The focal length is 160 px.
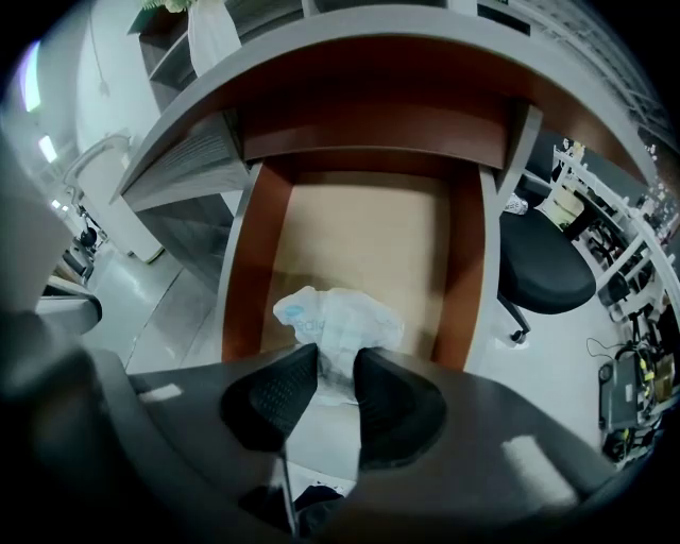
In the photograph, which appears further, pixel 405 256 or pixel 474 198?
pixel 405 256

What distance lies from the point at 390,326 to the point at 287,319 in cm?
7.2

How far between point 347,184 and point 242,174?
10.5 centimetres

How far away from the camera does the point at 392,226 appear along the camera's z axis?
5.58 inches

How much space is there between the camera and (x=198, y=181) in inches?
5.52

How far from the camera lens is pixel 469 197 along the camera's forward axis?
96mm

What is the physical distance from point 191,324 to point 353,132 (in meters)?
1.00

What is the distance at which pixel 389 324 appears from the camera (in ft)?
0.33

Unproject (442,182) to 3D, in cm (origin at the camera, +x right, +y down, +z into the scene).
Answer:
(10.7, -8.6, 13.4)

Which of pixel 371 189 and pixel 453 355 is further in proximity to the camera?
pixel 371 189

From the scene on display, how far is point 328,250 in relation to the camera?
0.15 metres

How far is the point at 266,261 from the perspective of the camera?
0.505 feet

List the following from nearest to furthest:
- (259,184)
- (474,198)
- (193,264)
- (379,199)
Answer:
(474,198) < (259,184) < (379,199) < (193,264)

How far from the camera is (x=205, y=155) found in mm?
112

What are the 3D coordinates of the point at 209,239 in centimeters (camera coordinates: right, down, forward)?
(-58.5, -12.7, 62.3)

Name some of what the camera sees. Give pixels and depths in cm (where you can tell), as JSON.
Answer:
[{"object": "open wooden drawer", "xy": [368, 227], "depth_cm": 14.7}, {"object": "black office chair", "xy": [542, 267]}]

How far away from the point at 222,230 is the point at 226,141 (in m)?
0.73

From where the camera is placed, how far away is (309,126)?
87mm
